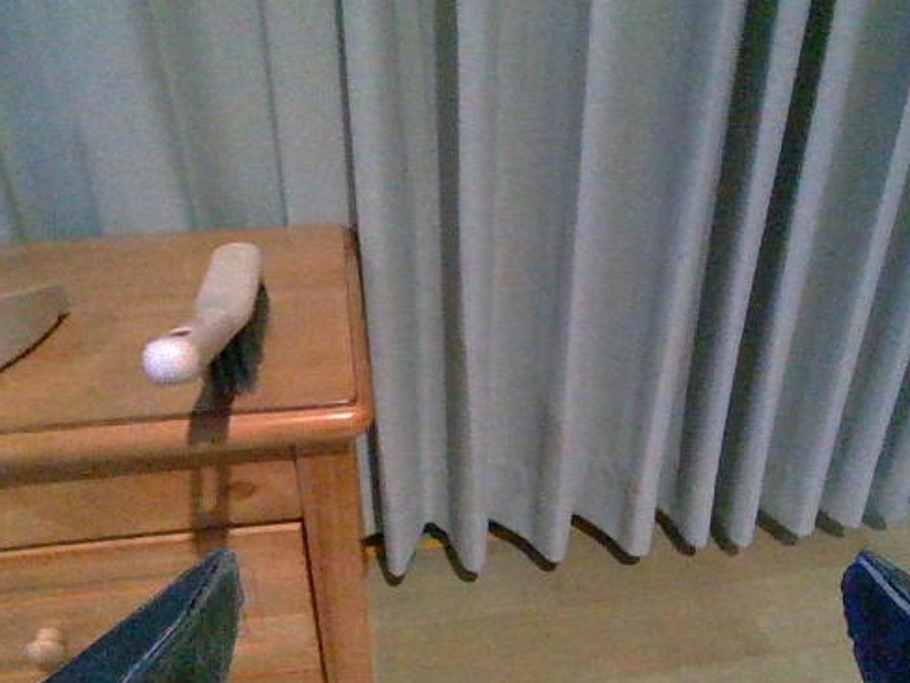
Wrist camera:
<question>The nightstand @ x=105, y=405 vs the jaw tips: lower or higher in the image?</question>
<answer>Higher.</answer>
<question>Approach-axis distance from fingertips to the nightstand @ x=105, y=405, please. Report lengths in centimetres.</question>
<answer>32.8 centimetres.</answer>
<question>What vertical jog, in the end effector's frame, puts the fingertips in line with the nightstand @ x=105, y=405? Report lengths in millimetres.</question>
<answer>160 millimetres down.</answer>
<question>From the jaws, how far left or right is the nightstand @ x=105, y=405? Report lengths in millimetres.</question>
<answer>242 millimetres left.</answer>
